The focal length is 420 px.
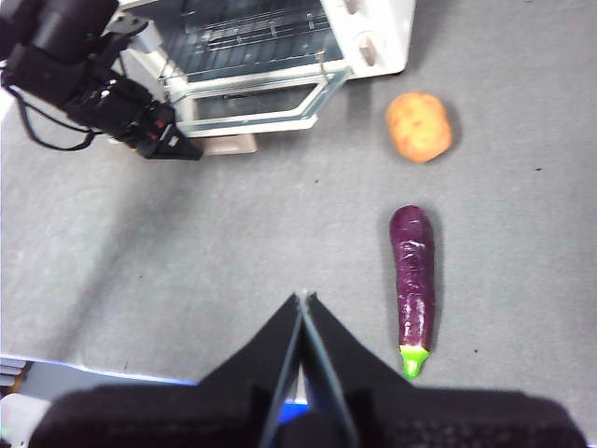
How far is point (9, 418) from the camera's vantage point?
55.8 centimetres

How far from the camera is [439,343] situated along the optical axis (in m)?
0.404

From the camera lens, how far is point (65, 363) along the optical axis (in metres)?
0.565

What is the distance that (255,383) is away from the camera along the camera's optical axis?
79 millimetres

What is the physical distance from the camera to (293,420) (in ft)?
0.257

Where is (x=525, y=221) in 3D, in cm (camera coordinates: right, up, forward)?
(21.9, 0.1, 42.1)

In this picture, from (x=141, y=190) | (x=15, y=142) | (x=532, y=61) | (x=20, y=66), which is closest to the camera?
(x=20, y=66)

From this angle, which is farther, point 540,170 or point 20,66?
point 540,170

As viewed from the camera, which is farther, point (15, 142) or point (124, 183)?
point (15, 142)

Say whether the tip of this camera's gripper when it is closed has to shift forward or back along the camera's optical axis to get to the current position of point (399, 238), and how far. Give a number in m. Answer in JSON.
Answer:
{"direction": "forward", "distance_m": 0.285}

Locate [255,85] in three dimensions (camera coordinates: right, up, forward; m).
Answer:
(-0.072, 0.194, 0.596)

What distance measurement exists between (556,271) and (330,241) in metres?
0.228

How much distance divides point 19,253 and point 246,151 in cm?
43.2

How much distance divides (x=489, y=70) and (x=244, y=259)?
0.377 m

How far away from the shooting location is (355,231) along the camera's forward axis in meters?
0.488

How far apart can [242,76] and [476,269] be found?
1.290 ft

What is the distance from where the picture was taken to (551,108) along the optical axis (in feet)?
1.508

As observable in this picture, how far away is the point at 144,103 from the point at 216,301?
0.244 metres

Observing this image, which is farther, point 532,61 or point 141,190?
point 141,190

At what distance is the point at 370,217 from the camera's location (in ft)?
1.601

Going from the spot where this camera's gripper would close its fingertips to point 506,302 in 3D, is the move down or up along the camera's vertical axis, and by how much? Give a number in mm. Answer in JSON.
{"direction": "down", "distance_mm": 50}

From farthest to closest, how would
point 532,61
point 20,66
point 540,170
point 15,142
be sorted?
point 15,142, point 532,61, point 540,170, point 20,66

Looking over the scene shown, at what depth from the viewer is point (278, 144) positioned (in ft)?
1.921

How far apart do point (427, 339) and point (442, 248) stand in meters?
0.100

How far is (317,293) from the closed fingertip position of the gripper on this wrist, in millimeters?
343

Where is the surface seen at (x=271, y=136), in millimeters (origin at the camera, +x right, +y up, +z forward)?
(-48, 122, 596)

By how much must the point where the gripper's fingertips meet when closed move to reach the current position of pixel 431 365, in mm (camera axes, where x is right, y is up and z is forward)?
(119, -109, 266)
